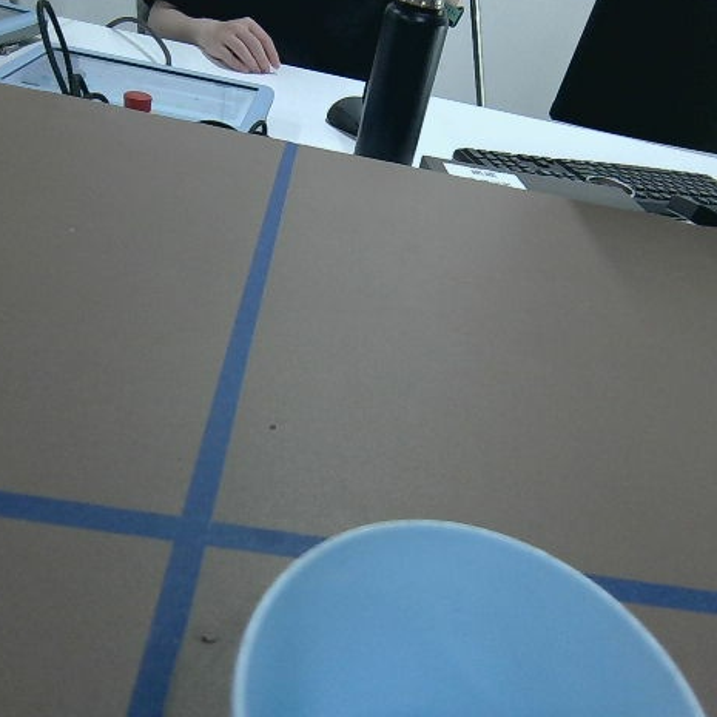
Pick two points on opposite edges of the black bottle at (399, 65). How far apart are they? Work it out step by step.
Actual span ≈ 6.5 cm
Edges: (374, 59), (433, 73)
Apparent span = sqrt((433 - 374)^2 + (73 - 59)^2) = 61 px
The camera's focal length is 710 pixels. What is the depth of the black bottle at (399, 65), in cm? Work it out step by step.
Depth = focal length * actual span / apparent span = 710 * 6.5 / 61 = 75.7 cm
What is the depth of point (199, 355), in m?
0.312
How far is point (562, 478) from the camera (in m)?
0.293
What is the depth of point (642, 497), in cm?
29.5
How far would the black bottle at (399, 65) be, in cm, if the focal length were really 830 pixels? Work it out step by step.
Depth = focal length * actual span / apparent span = 830 * 6.5 / 61 = 88.4 cm
